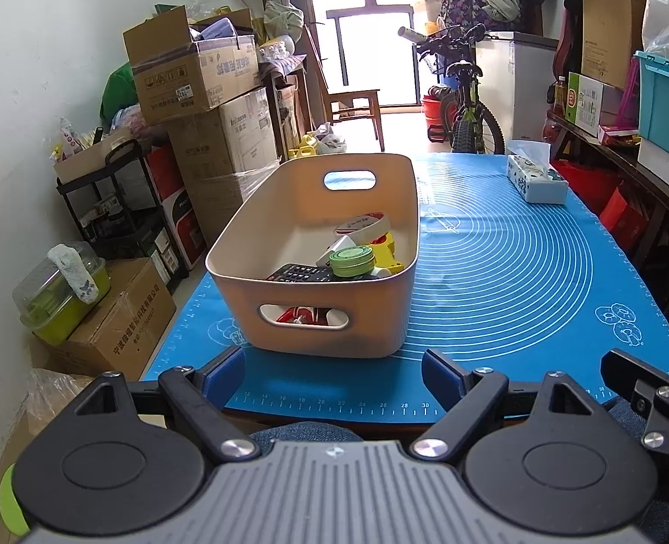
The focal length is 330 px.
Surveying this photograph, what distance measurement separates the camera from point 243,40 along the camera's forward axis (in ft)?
3.195

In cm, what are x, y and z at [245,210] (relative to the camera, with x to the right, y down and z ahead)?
(-10.5, -7.3, 37.7)

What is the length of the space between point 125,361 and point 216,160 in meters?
0.718

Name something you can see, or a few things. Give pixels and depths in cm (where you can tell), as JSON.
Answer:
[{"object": "bicycle", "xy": [466, 104], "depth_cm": 102.5}, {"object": "green round tin", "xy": [352, 261], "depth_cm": 34.0}, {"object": "beige plastic basket", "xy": [371, 325], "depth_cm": 27.7}, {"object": "tissue box", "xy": [536, 179], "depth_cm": 49.6}, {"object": "blue mat", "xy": [512, 268], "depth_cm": 40.0}, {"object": "black remote", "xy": [298, 274]}]

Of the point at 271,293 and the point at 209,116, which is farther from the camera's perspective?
the point at 209,116

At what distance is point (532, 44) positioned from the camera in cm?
105.3

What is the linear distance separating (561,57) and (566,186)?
1.035 meters

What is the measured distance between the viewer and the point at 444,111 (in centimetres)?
164.6

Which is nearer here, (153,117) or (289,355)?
(289,355)

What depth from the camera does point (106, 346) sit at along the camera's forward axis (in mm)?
740

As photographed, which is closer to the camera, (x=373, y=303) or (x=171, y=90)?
(x=373, y=303)

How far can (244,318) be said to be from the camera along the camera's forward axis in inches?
12.15

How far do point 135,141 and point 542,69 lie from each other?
173.6cm

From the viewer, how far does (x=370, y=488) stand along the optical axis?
0.048m

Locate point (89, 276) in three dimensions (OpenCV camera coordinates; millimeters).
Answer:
(-698, 13, 752)

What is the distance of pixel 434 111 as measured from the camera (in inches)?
79.76

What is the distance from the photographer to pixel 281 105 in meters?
1.514

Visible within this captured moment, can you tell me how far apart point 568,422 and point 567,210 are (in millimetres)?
600
